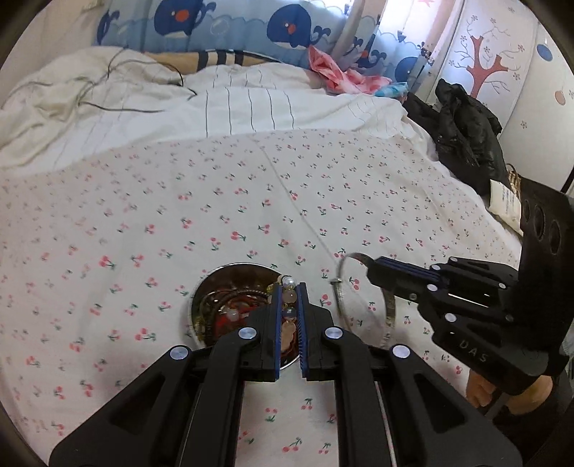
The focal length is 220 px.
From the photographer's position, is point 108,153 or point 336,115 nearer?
point 108,153

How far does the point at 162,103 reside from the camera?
1.404 ft

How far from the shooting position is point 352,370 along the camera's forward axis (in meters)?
0.06

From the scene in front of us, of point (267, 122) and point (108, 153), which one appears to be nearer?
point (108, 153)

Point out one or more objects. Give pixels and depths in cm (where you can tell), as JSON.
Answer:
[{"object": "round metal tin", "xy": [201, 305], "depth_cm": 16.0}, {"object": "black jacket", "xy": [462, 133], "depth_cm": 58.8}, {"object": "thin silver bangle", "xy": [339, 298]}, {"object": "pale bead bracelet", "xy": [288, 297]}]

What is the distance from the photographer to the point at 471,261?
13.5 centimetres

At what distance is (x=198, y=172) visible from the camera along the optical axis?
0.30m

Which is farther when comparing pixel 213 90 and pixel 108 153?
pixel 213 90

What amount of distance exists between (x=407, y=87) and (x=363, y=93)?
0.34 metres

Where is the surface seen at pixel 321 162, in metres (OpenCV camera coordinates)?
(0.069, -0.135, 0.397)

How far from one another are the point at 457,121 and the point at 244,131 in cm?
83.9

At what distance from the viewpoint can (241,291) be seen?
0.17m

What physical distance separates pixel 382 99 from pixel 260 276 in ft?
2.98

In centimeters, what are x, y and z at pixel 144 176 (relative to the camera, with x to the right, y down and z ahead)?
(-20.7, -8.3, 26.8)

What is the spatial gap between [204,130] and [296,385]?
18.42 inches

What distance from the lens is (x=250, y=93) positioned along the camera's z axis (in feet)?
1.59

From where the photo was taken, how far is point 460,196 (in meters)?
0.50

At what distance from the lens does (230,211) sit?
0.916ft
